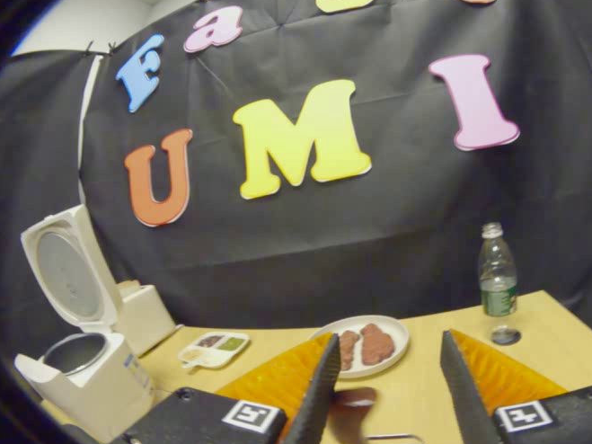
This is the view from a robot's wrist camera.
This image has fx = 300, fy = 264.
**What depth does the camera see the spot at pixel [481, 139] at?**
around 57.3 centimeters

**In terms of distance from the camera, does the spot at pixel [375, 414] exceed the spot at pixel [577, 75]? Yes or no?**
no

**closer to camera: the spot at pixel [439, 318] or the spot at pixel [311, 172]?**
the spot at pixel [439, 318]

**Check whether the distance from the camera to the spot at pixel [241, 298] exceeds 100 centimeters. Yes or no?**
no

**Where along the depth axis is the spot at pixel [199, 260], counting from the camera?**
around 87.5 centimeters

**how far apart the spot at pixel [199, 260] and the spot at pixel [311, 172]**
around 46.2 centimeters

